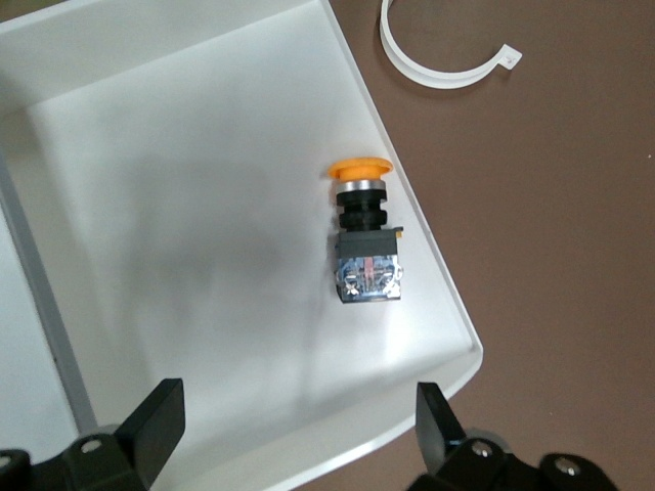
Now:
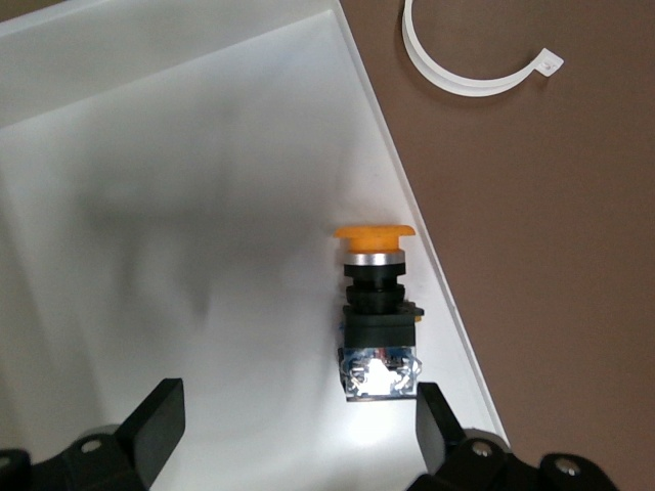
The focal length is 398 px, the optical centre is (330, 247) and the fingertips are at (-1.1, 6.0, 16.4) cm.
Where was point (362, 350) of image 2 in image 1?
[354, 260]
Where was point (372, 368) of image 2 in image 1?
[362, 275]
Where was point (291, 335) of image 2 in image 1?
[293, 262]
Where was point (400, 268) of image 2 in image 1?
[382, 194]
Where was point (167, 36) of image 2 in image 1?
[182, 19]
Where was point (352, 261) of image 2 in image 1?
[343, 189]
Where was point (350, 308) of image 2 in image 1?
[342, 231]
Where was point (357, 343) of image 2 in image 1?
[349, 254]
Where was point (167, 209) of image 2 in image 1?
[184, 161]
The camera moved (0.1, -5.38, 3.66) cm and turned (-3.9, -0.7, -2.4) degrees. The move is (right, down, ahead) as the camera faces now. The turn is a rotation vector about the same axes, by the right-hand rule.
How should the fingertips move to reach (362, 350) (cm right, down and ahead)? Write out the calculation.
Same point in image 1: (354, 260)
Lens distortion: small
With the camera's turn undone = (354, 260) rotated by (3.9, 0.7, 2.4) degrees = (359, 234)
Parallax in y = 234 - 350 = -116 px
Pixels from centre = 234 - 247 = -13 px
Depth = (focal length * move down - pixels from centre * move ahead) / parallax = (398 * (-5.38) - (-13) * 3.66) / (-116) = (-2141.24 - (-47.58)) / (-116) = -2093.66 / (-116) = 18.0 cm
Right of the camera = (x - centre x) * depth / focal length = (362 - 330) * 18.0 / 398 = 1.4 cm
Down from the camera = (y - centre y) * depth / focal length = (350 - 247) * 18.0 / 398 = 4.7 cm
Offset = (right, down, depth) - fingertips = (1.4, 4.7, 18.0) - (-1.1, 6.0, 16.4) = (2.5, -1.3, 1.6) cm
Between the fingers? no
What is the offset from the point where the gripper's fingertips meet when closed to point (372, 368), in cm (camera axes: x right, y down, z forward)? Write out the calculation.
Same point in image 1: (362, 275)
Lens distortion: small
With the camera's turn undone = (362, 275) rotated by (3.9, 0.7, 2.4) degrees = (366, 249)
Parallax in y = 249 - 368 = -119 px
Pixels from centre = 249 - 247 = 2 px
Depth = (focal length * move down - pixels from centre * move ahead) / parallax = (398 * (-5.38) - 2 * 3.66) / (-119) = (-2141.24 - 7.32) / (-119) = -2148.56 / (-119) = 18.1 cm
Right of the camera = (x - centre x) * depth / focal length = (372 - 330) * 18.1 / 398 = 1.9 cm
Down from the camera = (y - centre y) * depth / focal length = (368 - 247) * 18.1 / 398 = 5.5 cm
Offset = (right, down, depth) - fingertips = (1.9, 5.5, 18.1) - (-1.1, 6.0, 16.4) = (3.0, -0.5, 1.7) cm
Between the fingers? no
